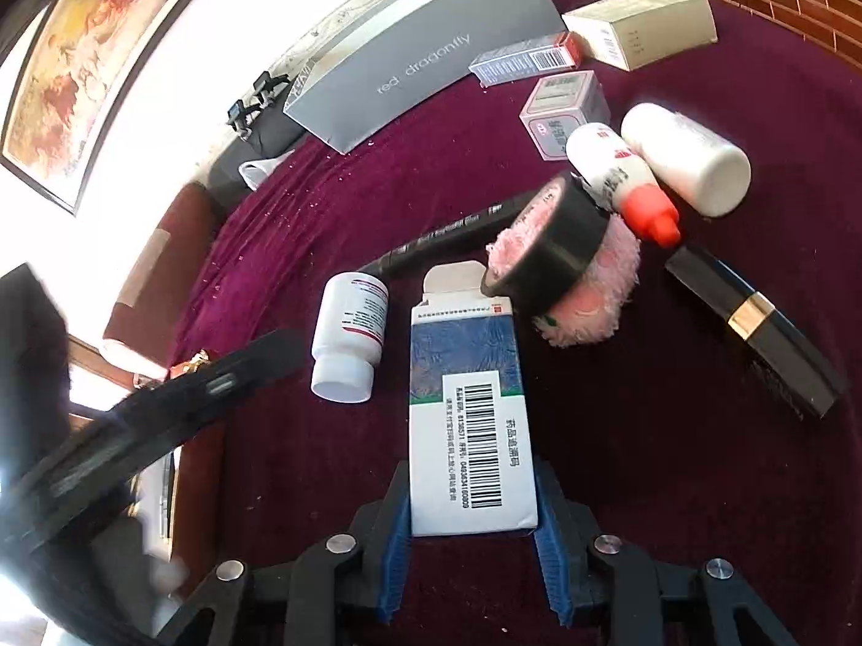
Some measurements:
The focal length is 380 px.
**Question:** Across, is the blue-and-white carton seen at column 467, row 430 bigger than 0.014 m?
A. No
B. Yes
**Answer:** B

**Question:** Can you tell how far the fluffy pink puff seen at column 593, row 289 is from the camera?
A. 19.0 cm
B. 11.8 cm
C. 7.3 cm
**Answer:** B

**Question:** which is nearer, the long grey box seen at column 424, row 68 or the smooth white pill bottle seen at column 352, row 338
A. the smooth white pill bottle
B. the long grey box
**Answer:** A

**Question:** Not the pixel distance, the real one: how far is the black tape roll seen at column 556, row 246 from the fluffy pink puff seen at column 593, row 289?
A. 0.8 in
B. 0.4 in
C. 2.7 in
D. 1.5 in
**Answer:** A

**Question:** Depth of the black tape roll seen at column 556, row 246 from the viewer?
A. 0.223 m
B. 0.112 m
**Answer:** B

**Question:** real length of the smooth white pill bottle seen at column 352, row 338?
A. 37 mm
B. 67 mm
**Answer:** B

